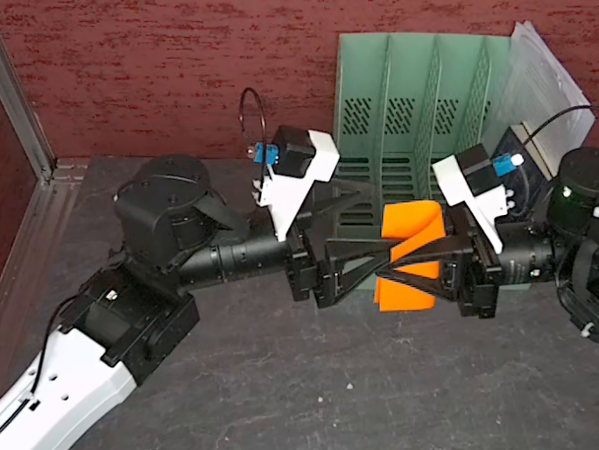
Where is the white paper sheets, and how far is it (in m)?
(543, 98), 0.985 m
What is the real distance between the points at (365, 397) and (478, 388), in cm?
17.1
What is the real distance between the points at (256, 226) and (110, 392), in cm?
17.2
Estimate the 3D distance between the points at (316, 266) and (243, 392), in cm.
47.3
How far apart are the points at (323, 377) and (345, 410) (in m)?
0.06
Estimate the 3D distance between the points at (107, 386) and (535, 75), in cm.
81.1
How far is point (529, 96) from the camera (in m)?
1.02
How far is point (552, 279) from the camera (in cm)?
56.9
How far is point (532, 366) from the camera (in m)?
0.97
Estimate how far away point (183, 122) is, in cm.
118.6
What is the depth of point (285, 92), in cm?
114.9
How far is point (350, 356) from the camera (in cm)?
97.8
